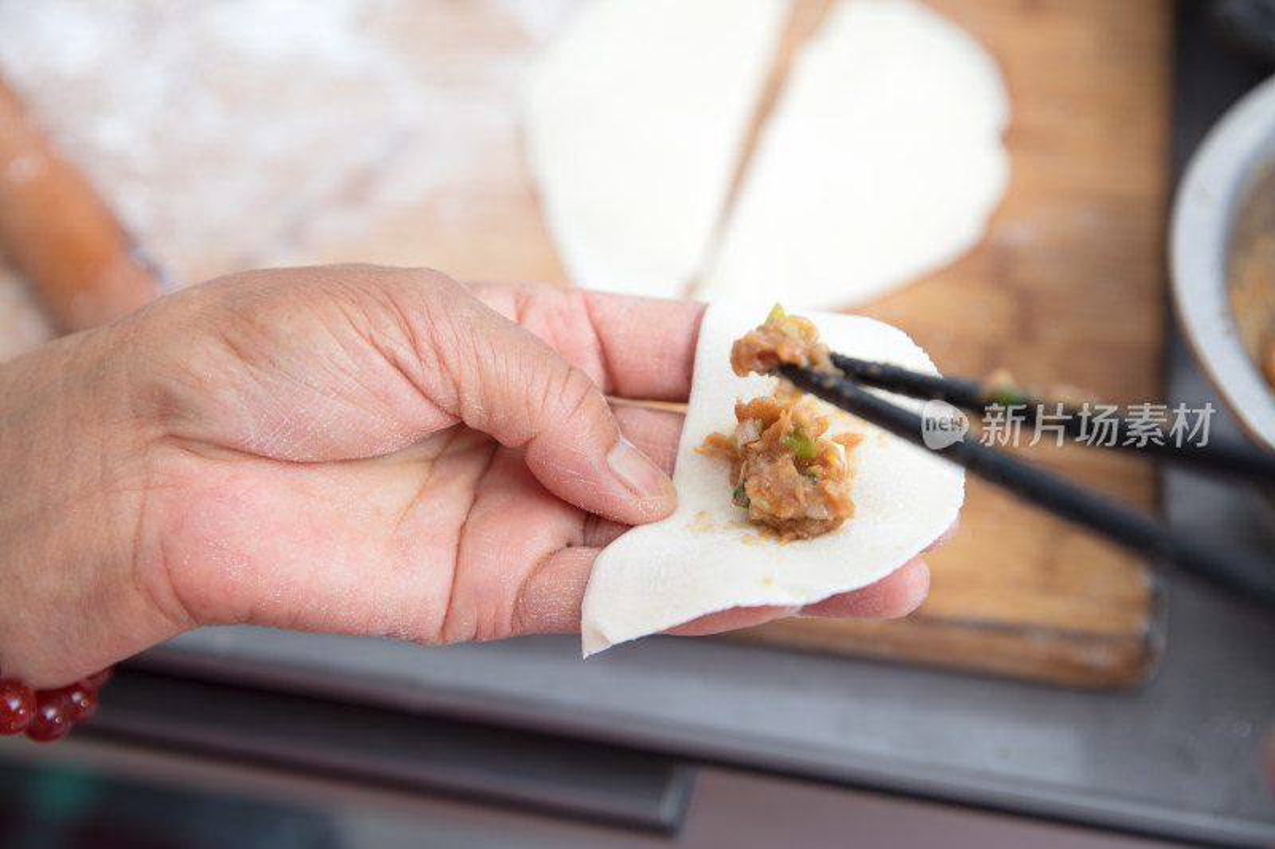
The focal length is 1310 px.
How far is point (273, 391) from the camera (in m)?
0.270
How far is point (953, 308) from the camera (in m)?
0.397
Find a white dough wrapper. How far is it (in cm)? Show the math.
Position in the image: (721, 528)
Edges: (580, 629), (934, 371)
Apparent size = sqrt((934 - 580)^2 + (629 - 371)^2) = 438 px
Physical size: about 9.2 cm
Depth = focal length * physical size / apparent size = 1310 * 9.2 / 438 = 27.5 cm
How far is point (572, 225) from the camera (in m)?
0.420
